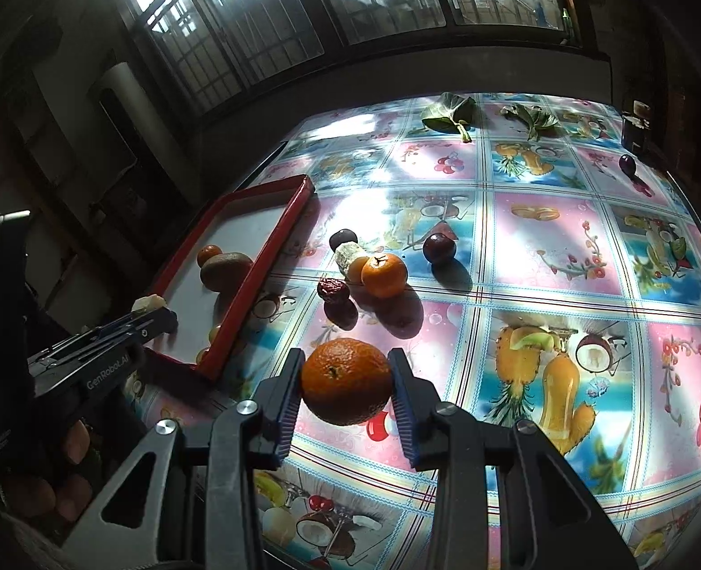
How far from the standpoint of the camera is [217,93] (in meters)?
1.46

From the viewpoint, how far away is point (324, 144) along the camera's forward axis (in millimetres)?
503

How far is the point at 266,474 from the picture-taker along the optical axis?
0.15m

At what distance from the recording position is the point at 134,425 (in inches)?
8.35

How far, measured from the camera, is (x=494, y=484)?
0.11 m

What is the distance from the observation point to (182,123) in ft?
4.91

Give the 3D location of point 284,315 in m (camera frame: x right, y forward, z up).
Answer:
(-0.060, 0.247, -0.028)

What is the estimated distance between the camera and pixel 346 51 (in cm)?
102.9

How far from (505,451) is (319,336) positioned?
0.17 m

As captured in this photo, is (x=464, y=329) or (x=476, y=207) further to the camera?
(x=476, y=207)

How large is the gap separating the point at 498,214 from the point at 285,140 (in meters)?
0.57

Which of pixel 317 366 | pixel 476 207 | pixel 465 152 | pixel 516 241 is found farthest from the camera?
pixel 465 152

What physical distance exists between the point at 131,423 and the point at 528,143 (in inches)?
25.13

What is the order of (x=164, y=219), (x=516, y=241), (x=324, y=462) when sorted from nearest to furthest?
1. (x=324, y=462)
2. (x=516, y=241)
3. (x=164, y=219)

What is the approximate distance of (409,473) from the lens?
132 mm

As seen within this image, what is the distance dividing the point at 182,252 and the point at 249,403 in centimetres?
38.7

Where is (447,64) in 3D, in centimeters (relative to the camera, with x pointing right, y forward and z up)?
(44.0, 88.0, 98.1)

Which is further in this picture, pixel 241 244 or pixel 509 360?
pixel 241 244

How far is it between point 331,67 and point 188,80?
124.6 centimetres

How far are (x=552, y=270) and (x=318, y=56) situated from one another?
5.065 feet

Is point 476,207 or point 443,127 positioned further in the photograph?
point 443,127

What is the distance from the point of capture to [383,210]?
0.30 m

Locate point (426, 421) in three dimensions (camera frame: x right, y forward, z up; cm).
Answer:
(2.3, 7.4, -4.1)
